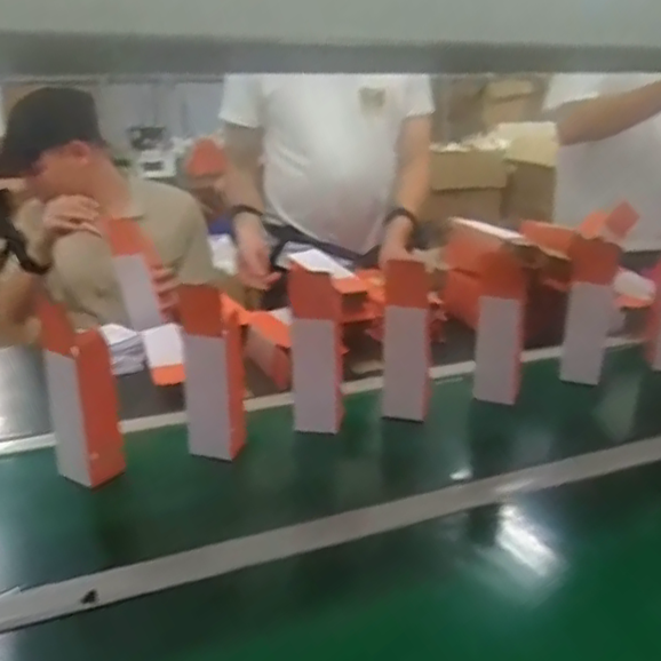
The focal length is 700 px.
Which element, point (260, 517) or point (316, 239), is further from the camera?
point (316, 239)

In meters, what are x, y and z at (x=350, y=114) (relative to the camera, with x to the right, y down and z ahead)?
(0.043, -0.461, 1.495)

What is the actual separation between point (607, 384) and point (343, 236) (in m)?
0.671

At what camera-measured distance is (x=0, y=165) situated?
1461mm

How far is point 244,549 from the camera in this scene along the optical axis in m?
0.722

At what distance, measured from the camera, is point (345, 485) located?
1.085 meters

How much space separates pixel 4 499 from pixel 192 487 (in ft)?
0.800

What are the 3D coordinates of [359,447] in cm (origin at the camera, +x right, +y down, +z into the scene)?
(5.2, 21.0, 125.3)

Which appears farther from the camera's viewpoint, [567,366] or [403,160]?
[403,160]

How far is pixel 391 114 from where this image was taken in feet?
4.965

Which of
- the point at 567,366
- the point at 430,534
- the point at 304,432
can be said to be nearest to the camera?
the point at 304,432

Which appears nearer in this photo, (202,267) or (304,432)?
(304,432)

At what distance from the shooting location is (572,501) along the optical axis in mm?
2106

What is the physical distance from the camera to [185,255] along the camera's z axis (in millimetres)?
1526

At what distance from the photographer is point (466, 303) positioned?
4.486 ft

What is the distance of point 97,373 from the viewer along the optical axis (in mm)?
844

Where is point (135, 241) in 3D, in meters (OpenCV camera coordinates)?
(-0.361, -0.164, 1.292)

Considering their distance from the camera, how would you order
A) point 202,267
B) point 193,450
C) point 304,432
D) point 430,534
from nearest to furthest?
point 193,450 → point 304,432 → point 430,534 → point 202,267

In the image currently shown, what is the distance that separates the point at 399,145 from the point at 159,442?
2.982ft

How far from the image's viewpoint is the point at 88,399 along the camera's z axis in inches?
33.28

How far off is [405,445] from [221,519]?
0.297 meters

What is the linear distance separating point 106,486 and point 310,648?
1.123ft

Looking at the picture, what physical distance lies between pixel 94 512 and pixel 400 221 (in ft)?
2.878
